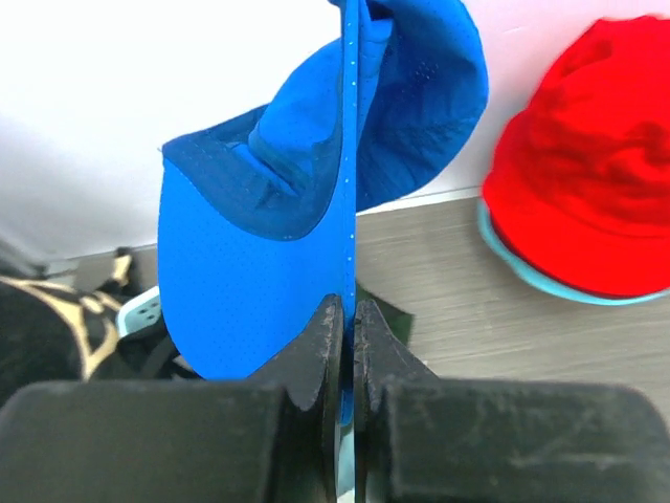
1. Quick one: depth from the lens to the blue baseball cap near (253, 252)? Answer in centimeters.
Maybe 21.6 cm.
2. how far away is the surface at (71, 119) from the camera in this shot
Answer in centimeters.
46.9 cm, roughly.
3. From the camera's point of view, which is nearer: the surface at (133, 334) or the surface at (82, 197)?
The surface at (133, 334) is closer to the camera.
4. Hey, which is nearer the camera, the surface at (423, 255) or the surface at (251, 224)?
The nearer one is the surface at (251, 224).
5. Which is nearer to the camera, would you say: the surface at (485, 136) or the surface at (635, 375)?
That would be the surface at (635, 375).
